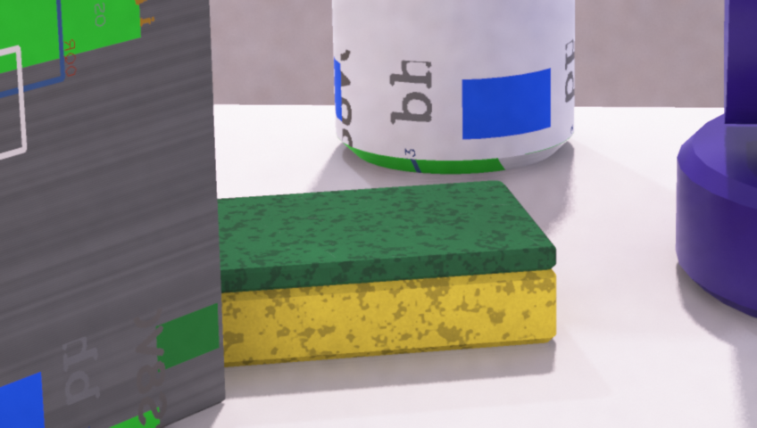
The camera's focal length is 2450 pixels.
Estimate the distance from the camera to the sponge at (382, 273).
60.8 cm from the camera.
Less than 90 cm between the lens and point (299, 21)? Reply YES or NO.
NO
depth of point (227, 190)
About 76.5 cm.
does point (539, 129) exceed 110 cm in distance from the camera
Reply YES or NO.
NO
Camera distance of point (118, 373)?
About 55.6 cm from the camera.
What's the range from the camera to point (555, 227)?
About 72.0 cm.
